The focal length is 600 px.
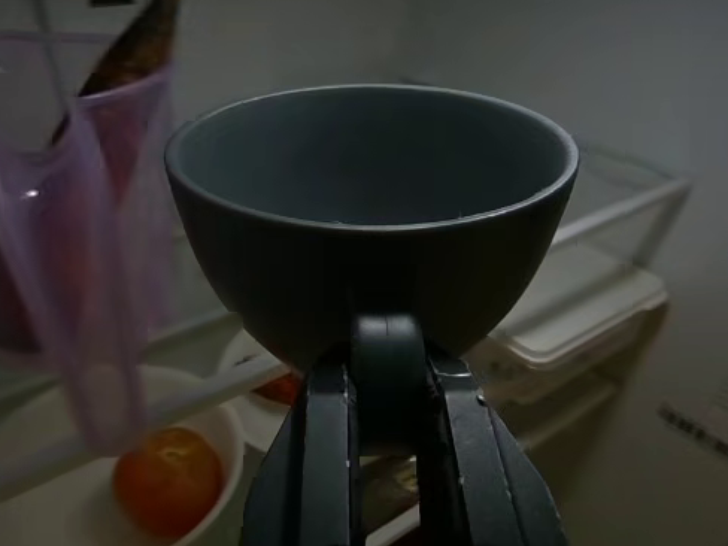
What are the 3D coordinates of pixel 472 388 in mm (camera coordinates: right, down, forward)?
(16, 17, 88)

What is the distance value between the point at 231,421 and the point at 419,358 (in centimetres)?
32.6

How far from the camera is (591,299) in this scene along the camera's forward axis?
0.433m

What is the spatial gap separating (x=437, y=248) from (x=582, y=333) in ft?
1.055

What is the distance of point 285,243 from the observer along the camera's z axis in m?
0.113

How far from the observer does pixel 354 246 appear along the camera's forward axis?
0.109 meters

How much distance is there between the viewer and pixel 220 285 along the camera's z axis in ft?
0.446

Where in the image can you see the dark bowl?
[372, 214]

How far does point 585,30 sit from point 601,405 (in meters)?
0.309

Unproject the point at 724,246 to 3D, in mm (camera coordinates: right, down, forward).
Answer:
(249, -18, 420)

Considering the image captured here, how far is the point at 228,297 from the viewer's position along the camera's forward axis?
0.137m

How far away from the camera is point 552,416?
0.470 metres

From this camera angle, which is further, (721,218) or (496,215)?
(721,218)

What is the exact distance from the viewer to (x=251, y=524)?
6.8cm

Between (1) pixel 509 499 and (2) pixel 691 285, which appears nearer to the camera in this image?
(1) pixel 509 499

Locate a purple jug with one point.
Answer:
(54, 199)

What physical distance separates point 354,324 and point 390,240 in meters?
0.016

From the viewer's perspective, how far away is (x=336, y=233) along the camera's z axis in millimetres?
108

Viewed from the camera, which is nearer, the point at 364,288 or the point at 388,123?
the point at 364,288
